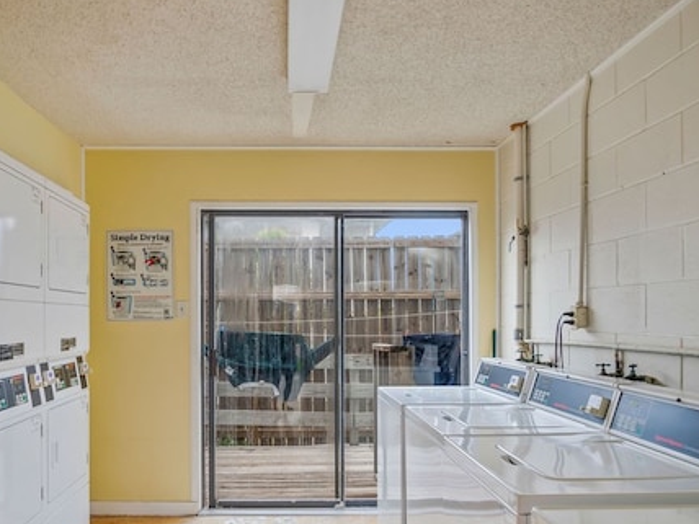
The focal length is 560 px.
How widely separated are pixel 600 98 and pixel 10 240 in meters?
2.57

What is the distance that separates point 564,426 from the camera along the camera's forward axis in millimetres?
2055

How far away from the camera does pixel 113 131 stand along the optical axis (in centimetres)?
328

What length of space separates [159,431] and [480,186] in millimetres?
2599

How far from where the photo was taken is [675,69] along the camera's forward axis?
211 cm

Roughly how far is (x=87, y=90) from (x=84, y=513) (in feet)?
7.57

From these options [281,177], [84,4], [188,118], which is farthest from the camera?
[281,177]

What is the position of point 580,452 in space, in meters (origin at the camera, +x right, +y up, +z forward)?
(0.66, -0.56, 1.68)

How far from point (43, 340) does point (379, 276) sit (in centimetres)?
209

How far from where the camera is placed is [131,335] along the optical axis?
3.47 metres

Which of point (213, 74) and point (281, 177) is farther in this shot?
point (281, 177)

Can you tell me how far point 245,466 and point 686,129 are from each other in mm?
3047

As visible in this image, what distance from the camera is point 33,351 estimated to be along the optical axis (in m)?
2.41

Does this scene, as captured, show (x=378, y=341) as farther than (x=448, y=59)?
Yes

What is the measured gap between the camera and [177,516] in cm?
339

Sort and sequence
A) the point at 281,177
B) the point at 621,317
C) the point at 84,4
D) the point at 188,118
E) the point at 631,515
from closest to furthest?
the point at 631,515 → the point at 84,4 → the point at 621,317 → the point at 188,118 → the point at 281,177

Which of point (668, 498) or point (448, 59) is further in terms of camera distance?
point (448, 59)

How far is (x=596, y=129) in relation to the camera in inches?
102

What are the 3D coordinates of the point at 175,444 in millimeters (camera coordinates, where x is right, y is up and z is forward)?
(-1106, -1162, 3452)

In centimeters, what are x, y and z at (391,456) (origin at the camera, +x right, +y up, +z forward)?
(19, -93, 269)

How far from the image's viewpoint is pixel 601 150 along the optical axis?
255cm

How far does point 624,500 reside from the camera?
1.32 metres

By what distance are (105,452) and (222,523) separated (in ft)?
2.86
